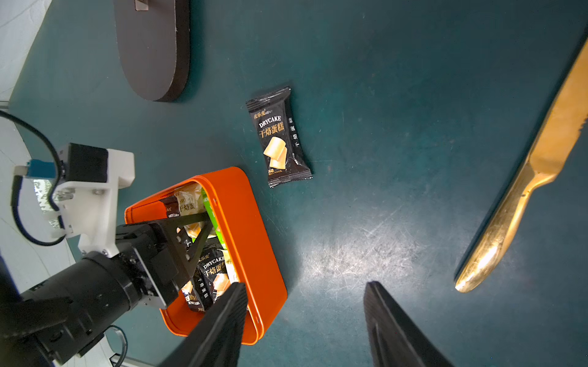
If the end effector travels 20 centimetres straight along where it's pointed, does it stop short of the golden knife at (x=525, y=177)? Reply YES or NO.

NO

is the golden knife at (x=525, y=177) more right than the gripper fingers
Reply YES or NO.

YES

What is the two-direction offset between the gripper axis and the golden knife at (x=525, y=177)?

15.5 centimetres right and 2.5 centimetres up

